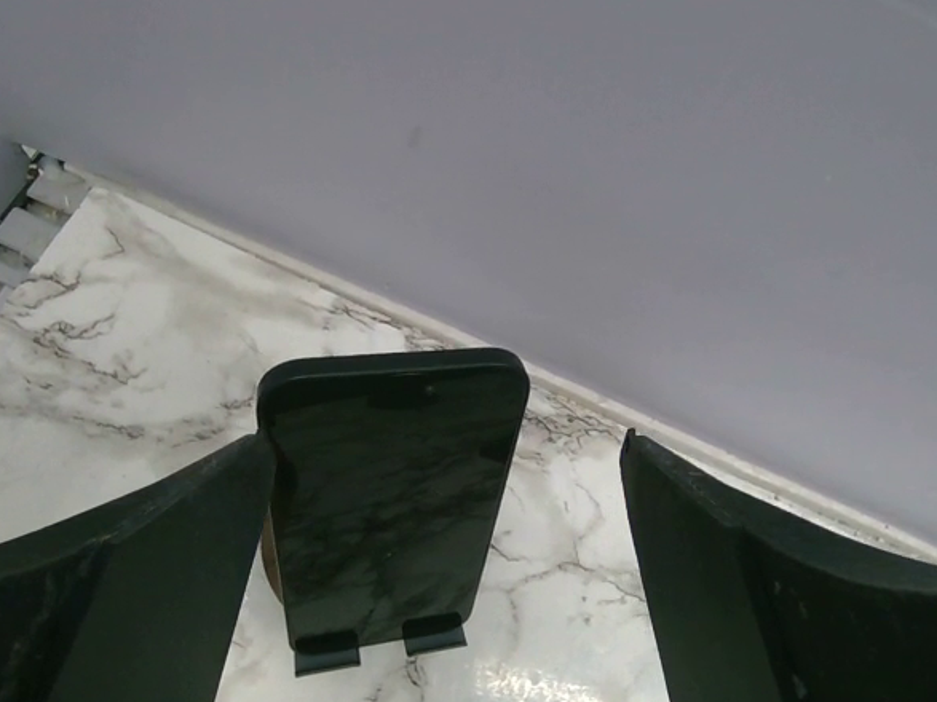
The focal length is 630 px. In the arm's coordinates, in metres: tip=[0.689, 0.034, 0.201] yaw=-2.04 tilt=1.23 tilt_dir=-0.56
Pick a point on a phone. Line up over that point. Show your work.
Phone: at (395, 444)
Going straight down, the gripper lands at: (421, 475)
Gap right in the image ≈ -0.009 m
Gap up in the image ≈ 0.007 m
Image right, in the arm's axes = (cos(yaw), sin(yaw)) = (cos(-2.04), sin(-2.04)) = (-0.452, -0.892)
Image up, in the arm's axes = (-sin(yaw), cos(yaw)) = (0.892, -0.452)
Move = gap right × image right + gap up × image up = -0.009 × (-0.452, -0.892) + 0.007 × (0.892, -0.452) = (0.010, 0.005) m
Goal = tip + move = (0.689, 0.034) + (0.010, 0.005) = (0.699, 0.039) m
Distance to move = √(0.010² + 0.005²) = 0.011 m
Already lined up (within 0.02 m)? 0.011 < 0.02, so yes
